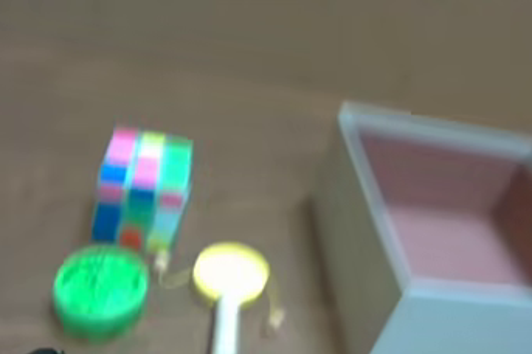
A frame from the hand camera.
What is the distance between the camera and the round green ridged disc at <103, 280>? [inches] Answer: It's roughly 11.8 inches from the lens.
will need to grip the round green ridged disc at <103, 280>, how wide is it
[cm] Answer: Just about 5.0 centimeters.
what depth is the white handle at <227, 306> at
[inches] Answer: Around 12.8 inches.
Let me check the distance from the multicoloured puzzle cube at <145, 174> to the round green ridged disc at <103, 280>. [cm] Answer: My estimate is 7.4 centimeters.
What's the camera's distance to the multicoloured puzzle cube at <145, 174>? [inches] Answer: Roughly 13.2 inches.
